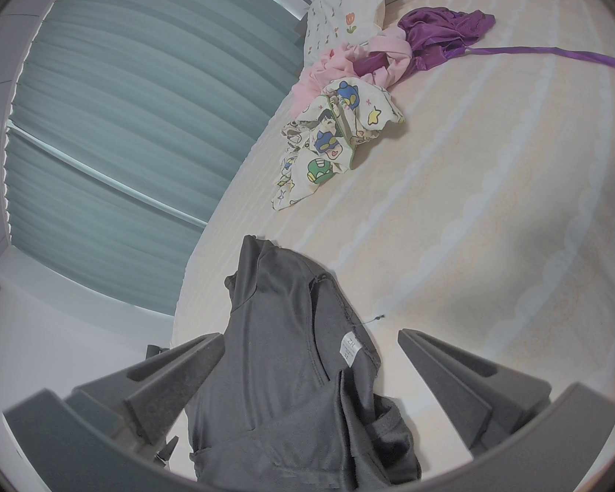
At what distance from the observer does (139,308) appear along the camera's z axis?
6.135ft

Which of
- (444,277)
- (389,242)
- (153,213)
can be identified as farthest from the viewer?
(153,213)

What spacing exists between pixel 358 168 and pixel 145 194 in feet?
5.794

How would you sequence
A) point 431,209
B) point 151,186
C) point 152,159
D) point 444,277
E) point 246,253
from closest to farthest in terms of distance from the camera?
point 444,277, point 431,209, point 246,253, point 152,159, point 151,186

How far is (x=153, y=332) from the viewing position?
1851mm

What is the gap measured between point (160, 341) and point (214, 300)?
2293 millimetres

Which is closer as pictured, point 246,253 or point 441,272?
point 441,272

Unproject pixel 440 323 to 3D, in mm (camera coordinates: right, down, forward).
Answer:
(98, 57, 118)

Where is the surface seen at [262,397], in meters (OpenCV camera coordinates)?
(-0.061, 0.209, 0.221)

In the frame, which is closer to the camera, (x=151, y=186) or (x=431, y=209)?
(x=431, y=209)

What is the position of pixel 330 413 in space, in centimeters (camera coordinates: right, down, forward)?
(2.1, 15.1, 14.0)

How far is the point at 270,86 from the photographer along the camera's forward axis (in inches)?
44.74

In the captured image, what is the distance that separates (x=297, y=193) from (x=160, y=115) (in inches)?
58.38

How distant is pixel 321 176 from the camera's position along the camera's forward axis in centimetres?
28.3

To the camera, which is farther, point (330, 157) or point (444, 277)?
point (330, 157)

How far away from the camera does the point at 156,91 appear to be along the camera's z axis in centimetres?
86.3

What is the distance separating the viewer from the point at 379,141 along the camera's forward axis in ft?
0.762

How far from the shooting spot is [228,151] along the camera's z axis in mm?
1327

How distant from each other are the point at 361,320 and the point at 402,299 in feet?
0.146

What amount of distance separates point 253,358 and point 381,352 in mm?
209

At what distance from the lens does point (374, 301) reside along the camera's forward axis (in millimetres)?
167

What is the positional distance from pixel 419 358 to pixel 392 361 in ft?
0.267

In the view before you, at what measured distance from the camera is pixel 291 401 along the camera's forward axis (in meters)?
0.186
